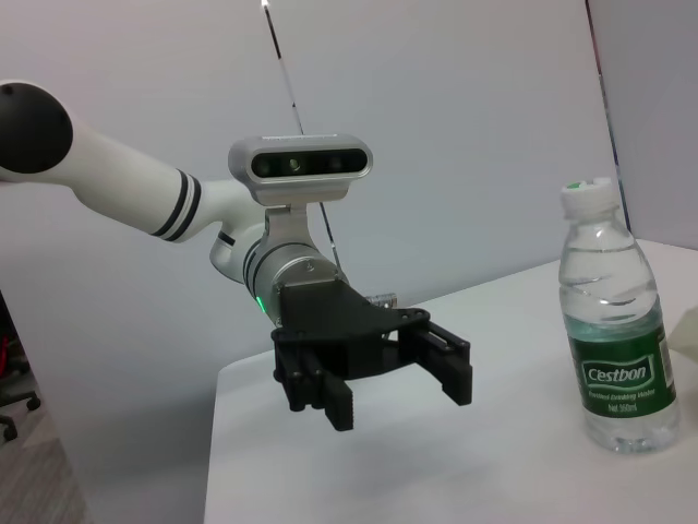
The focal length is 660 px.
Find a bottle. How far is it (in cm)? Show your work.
Position in the image: (609, 299)
Endpoints: (586, 183), (640, 452)
Size in pixels = sqrt((640 - 586)^2 + (452 - 183)^2) = 274 px
Physical size ≈ 17.6 cm
Distance = focal length * physical size / size in pixels = 660 * 17.6 / 274 = 42.4 cm
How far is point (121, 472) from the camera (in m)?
0.845
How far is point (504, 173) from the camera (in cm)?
87.5
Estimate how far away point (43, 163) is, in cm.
41.1
